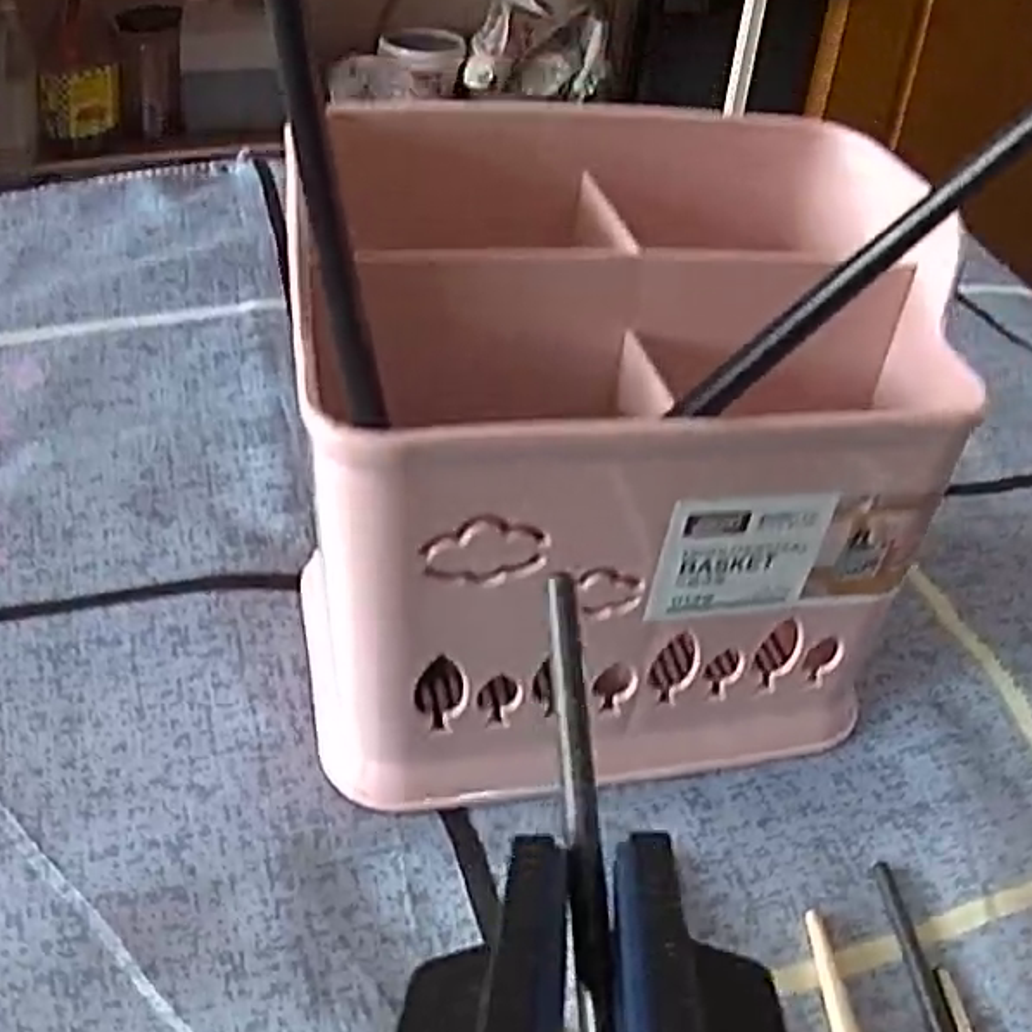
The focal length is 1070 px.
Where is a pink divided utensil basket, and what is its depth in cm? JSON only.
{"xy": [555, 265], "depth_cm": 22.1}
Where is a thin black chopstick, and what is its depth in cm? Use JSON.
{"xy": [756, 358], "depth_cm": 18.9}
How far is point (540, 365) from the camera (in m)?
0.234
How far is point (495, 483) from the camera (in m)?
0.199
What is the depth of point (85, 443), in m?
0.331
